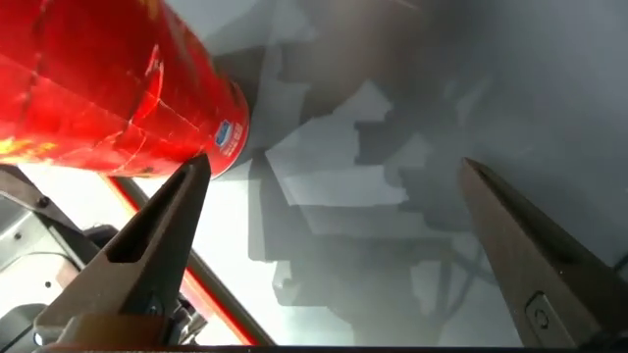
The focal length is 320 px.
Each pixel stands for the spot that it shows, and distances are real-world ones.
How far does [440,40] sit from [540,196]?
11.3 centimetres

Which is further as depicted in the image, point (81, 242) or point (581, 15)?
point (81, 242)

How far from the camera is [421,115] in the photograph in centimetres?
19.3

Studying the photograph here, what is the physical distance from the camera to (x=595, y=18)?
0.21 m

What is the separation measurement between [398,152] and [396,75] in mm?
48

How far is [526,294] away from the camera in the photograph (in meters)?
0.08

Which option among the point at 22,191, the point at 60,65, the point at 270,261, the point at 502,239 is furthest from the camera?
the point at 22,191

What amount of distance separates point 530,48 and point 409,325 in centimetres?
18.5

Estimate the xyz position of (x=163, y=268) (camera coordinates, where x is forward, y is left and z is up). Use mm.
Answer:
(82, 38, -24)

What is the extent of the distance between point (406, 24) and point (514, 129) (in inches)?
3.66

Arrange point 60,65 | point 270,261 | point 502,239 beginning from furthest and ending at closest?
1. point 270,261
2. point 502,239
3. point 60,65

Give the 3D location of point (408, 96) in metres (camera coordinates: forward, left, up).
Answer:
(0.193, -0.058, 0.048)

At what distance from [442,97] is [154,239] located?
0.18 metres

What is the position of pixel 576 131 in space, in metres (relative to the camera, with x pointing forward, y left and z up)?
(0.198, -0.165, 0.027)

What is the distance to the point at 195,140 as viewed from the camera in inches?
4.81

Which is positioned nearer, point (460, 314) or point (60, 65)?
point (60, 65)

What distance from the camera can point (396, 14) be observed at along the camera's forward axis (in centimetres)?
19.9

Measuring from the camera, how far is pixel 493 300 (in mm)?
182

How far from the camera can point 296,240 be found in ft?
0.59

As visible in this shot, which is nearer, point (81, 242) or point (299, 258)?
point (299, 258)

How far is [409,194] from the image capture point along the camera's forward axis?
7.34 inches

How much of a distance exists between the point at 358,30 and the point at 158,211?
0.531 ft

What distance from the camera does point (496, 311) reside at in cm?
18.1
